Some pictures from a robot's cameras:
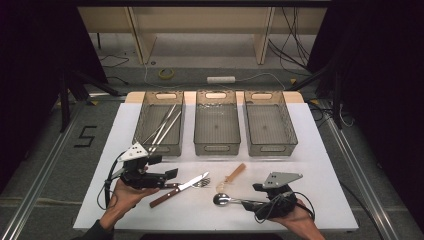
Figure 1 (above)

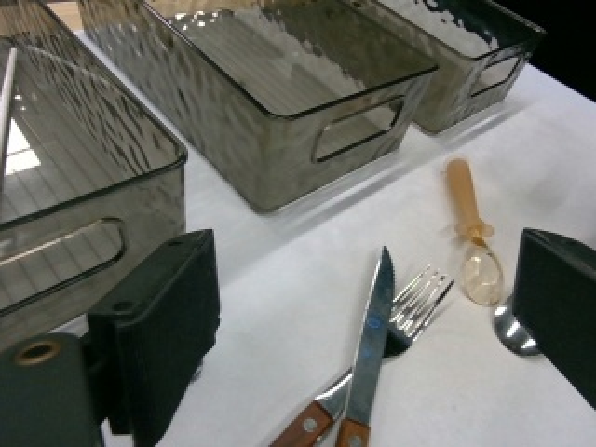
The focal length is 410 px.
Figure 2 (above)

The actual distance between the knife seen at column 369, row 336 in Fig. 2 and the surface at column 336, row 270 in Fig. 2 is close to 4.8cm.
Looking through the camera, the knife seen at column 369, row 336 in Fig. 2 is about 21.3cm away.
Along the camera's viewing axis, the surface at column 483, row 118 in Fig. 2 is 39.7cm out.
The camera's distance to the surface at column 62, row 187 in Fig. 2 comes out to 25.1cm.
